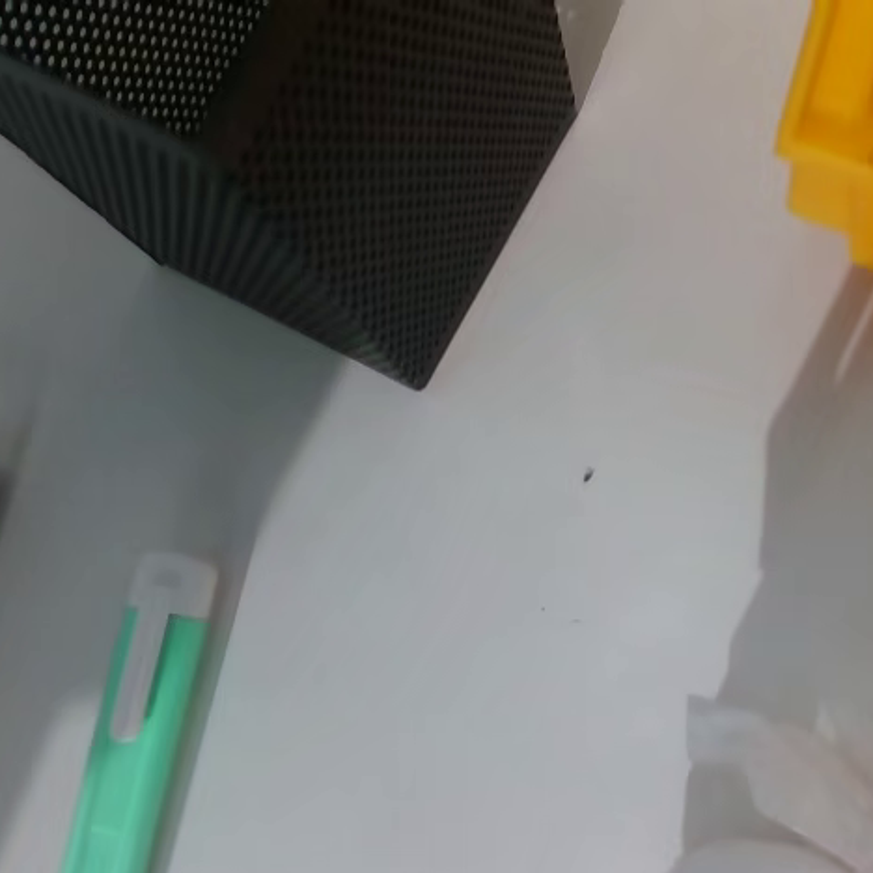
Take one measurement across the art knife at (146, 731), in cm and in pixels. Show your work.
True size: about 1.6 cm
Endpoints: (97, 719), (181, 740)
Apparent size = sqrt((181 - 97)^2 + (740 - 719)^2) = 87 px
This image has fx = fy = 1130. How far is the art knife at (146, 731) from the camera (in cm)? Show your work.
Distance = focal length * true size / apparent size = 1130 * 1.6 / 87 = 20.8 cm
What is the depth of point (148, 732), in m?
0.218
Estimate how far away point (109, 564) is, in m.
0.238
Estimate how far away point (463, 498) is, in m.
0.230
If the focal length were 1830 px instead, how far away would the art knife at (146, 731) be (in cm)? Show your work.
Distance = focal length * true size / apparent size = 1830 * 1.6 / 87 = 33.7 cm
